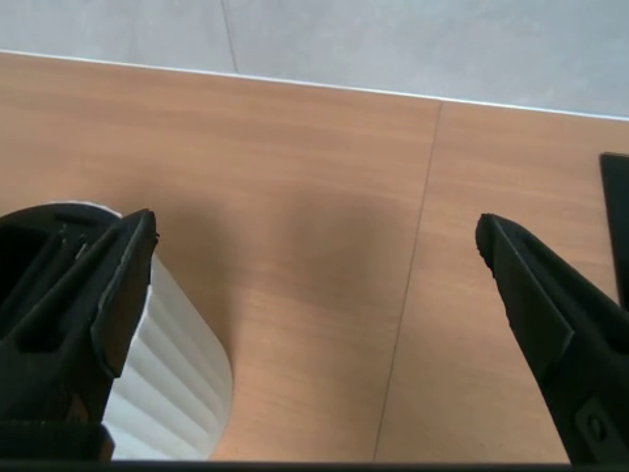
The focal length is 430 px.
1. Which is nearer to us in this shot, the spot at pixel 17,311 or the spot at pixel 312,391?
The spot at pixel 17,311
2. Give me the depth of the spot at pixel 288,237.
50.8cm
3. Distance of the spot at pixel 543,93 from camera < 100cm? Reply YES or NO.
YES
